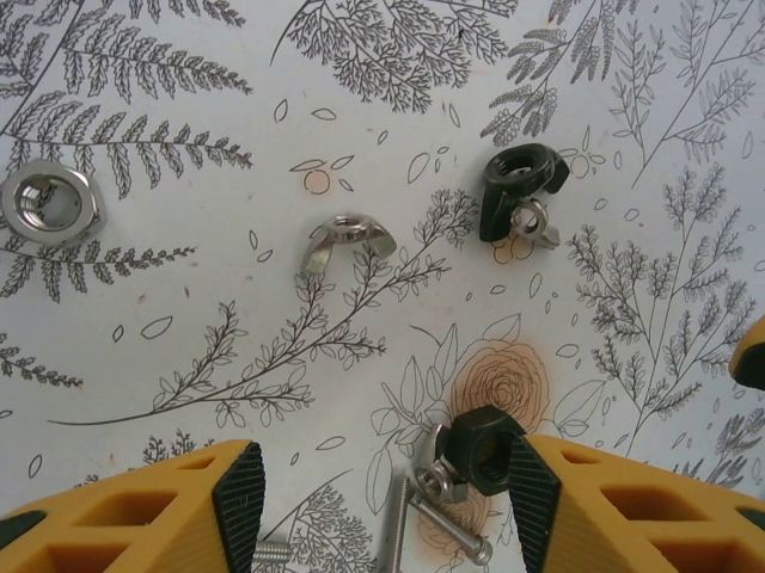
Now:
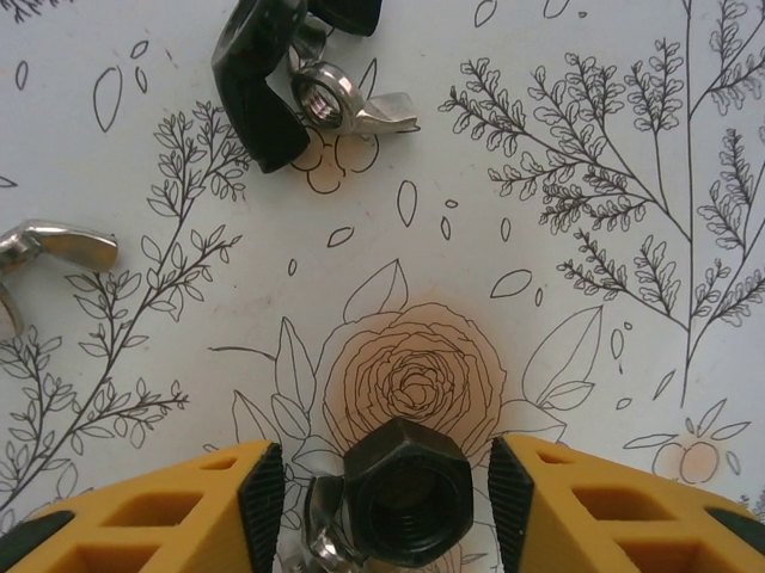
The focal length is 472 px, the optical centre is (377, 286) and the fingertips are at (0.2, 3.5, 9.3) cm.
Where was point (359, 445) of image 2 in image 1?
[464, 415]
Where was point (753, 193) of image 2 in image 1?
[688, 349]
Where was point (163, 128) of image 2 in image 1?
[437, 194]
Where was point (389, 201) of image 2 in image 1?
[527, 280]
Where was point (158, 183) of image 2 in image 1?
[422, 221]
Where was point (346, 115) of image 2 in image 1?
[537, 230]
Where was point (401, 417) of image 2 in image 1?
[491, 406]
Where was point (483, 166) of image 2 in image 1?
[575, 281]
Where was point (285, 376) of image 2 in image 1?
[441, 358]
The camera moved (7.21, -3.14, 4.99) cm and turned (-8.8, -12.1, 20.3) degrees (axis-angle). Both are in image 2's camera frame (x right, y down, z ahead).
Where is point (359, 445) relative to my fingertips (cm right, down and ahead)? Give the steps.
Match in image 1: (464, 415)
Lens distortion: small
With the camera's turn undone = (464, 415) rotated by (8.8, 12.1, -20.3) degrees = (597, 290)
Shift in x = 597 - 359 = 238 px
Pixels from centre = 597 - 377 = 220 px
Depth = (focal length × move right - pixels from centre × move ahead) / shift = (472 × 7.21 - 220 × 4.99) / 238 = (3403.12 - 1097.8) / 238 = 2305.32 / 238 = 9.7 cm
Right of the camera = (x - centre x) × depth / focal length = (359 - 377) × 9.7 / 472 = -0.4 cm
Down from the camera = (y - centre y) × depth / focal length = (445 - 286) × 9.7 / 472 = 3.3 cm
Offset = (right, down, depth) - fingertips = (-0.4, 3.3, 9.7) - (0.2, 3.5, 9.3) = (-0.6, -0.2, 0.4) cm
If I closed now, would that point be between the fingertips? yes
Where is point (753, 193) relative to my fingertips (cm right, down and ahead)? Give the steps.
Match in image 1: (688, 349)
Lens distortion: small
With the camera's turn undone = (688, 349) rotated by (8.8, 12.1, -20.3) degrees = (849, 128)
Shift in x = 849 - 753 = 96 px
Pixels from centre = 849 - 377 = 472 px
Depth = (focal length × move right - pixels from centre × move ahead) / shift = (472 × 7.21 - 472 × 4.99) / 96 = (3403.12 - 2355.28) / 96 = 1047.84 / 96 = 10.9 cm
Right of the camera = (x - centre x) × depth / focal length = (753 - 377) × 10.9 / 472 = 8.7 cm
Down from the camera = (y - centre y) × depth / focal length = (193 - 286) × 10.9 / 472 = -2.1 cm
Offset = (right, down, depth) - fingertips = (8.7, -2.1, 10.9) - (0.2, 3.5, 9.3) = (8.5, -5.6, 1.6) cm
If I closed now, would that point be between the fingertips? no
